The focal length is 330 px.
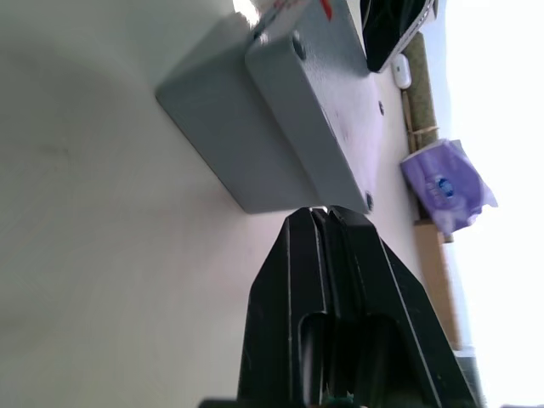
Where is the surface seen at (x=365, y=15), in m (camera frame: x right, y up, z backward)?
(0.041, 0.084, -0.149)

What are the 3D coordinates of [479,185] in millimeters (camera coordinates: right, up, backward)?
(281, 23, -454)

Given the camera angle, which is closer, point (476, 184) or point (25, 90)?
point (25, 90)

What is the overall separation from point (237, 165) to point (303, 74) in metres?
0.048

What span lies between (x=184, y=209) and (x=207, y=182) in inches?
0.64

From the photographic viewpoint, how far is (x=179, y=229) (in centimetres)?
11.4

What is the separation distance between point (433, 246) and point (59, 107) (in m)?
0.491

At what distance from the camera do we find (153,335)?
100 millimetres

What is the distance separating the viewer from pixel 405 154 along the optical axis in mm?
511

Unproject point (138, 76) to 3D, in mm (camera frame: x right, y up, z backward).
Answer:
(-45, 41, -108)

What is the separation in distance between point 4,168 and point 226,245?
7.6 cm

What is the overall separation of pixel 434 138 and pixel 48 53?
0.586 m

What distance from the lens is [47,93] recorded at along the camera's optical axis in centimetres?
8.4

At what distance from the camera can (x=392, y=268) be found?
65 mm

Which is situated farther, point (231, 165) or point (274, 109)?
point (231, 165)

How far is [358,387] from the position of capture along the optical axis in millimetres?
63

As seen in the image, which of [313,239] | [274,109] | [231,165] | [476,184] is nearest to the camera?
[313,239]

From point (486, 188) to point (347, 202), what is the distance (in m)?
0.436

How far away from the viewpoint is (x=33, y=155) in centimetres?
8.0

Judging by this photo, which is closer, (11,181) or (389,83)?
(11,181)

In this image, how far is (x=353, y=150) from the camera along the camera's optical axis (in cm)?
11.2

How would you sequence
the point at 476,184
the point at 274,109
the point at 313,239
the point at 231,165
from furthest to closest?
1. the point at 476,184
2. the point at 231,165
3. the point at 274,109
4. the point at 313,239

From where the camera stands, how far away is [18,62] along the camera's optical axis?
0.263ft
